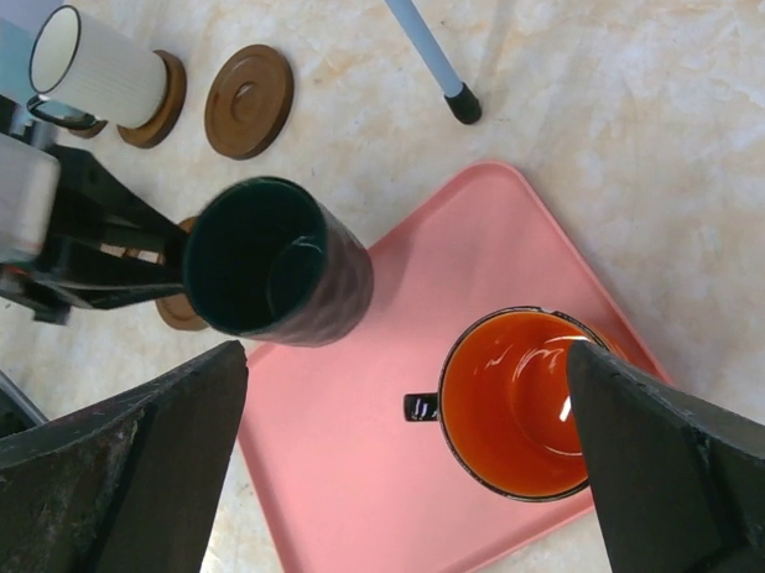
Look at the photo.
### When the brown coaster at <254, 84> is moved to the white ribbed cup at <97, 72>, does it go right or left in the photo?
left

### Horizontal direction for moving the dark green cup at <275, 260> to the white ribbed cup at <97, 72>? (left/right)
left

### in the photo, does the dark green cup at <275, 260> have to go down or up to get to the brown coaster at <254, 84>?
up

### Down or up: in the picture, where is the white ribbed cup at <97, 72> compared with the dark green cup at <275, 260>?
up

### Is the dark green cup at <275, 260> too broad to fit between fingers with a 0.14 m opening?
no

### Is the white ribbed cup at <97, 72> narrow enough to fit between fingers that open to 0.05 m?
no

